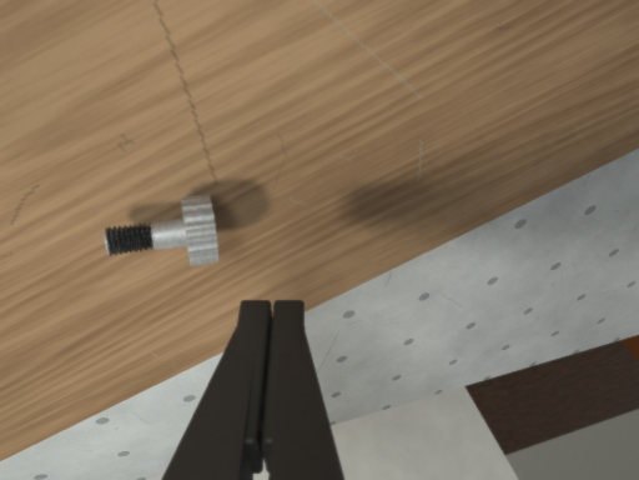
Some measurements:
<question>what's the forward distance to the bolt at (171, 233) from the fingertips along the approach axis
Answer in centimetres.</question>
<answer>2.1 centimetres.</answer>
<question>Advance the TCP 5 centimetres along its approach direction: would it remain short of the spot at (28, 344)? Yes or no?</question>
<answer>No.</answer>
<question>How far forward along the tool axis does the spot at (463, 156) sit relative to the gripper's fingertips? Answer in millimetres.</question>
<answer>62 millimetres.</answer>
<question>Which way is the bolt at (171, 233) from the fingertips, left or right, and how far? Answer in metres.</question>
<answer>Left 0.028 metres.</answer>
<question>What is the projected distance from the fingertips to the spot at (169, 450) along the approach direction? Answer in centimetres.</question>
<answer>3.5 centimetres.</answer>
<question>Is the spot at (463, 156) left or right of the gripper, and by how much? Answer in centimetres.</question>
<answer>Right 6.0 centimetres.</answer>
